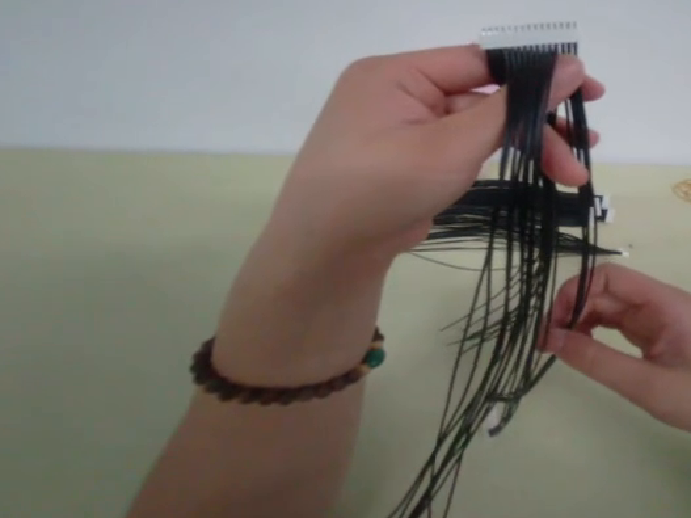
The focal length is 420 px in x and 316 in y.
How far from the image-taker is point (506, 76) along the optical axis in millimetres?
108

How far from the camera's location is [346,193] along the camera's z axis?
124 millimetres

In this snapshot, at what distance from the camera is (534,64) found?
0.103m

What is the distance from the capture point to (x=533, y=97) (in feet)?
0.341

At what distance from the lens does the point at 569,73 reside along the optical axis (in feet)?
0.335

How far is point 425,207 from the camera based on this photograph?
122 mm

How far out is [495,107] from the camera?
0.356ft

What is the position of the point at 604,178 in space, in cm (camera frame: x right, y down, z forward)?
(33.5, -13.1, 49.0)

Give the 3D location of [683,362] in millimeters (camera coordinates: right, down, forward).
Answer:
(135, 64, 157)

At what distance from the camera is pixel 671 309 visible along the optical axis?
0.161m

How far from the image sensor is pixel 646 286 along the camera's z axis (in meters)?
0.170
